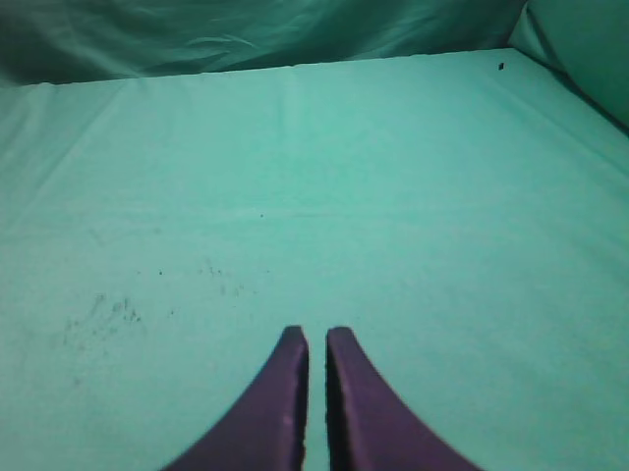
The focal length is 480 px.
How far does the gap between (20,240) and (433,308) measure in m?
0.34

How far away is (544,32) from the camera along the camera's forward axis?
595 mm

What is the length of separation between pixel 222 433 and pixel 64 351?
0.28 m

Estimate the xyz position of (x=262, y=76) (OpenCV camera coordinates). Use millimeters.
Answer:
(-73, -194, 659)

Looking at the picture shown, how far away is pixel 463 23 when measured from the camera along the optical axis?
66.4 centimetres

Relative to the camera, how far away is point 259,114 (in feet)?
1.85

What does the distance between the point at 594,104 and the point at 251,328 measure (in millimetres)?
429

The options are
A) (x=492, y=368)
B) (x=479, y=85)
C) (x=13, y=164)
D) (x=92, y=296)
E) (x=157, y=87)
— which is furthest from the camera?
(x=157, y=87)

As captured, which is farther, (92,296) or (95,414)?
(92,296)

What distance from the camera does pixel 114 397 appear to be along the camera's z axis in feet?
0.92

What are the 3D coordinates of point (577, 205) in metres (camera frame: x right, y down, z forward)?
(0.202, -0.010, 0.377)

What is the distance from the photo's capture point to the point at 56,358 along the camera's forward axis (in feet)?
1.01

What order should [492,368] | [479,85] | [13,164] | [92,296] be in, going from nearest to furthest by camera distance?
[492,368]
[92,296]
[13,164]
[479,85]

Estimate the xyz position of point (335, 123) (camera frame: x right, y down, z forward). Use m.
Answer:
(0.021, -0.105, 0.531)

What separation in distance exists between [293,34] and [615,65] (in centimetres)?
40.3

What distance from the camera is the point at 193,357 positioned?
29.7 cm

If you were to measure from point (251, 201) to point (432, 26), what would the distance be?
41.1cm

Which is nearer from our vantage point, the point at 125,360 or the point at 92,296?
the point at 125,360

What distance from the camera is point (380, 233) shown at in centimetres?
37.4

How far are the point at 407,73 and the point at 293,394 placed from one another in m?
0.59

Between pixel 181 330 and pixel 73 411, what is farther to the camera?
pixel 181 330

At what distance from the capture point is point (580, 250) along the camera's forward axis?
338 millimetres

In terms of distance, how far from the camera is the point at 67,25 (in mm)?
689
